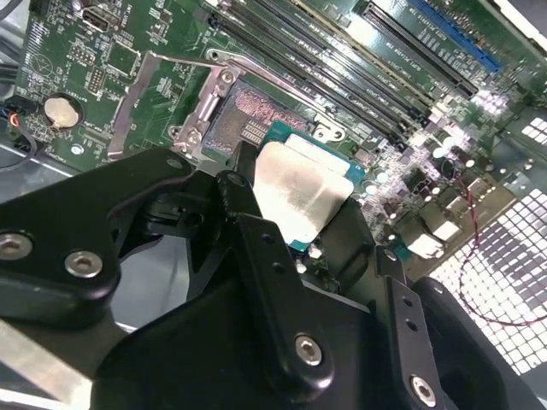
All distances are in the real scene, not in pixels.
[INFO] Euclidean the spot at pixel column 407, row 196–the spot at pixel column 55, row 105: 9.9 inches.
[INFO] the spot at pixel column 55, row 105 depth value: 8.2 inches.
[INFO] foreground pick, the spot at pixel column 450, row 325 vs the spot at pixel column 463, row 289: The spot at pixel column 450, row 325.
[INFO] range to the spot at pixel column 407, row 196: 10.3 inches.
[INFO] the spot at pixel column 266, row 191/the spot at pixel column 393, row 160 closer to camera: The spot at pixel column 266, row 191.
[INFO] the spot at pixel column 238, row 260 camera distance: 3.2 inches.
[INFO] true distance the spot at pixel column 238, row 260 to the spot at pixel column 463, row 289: 8.2 inches.
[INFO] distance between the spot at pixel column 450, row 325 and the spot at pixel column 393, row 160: 6.4 inches.
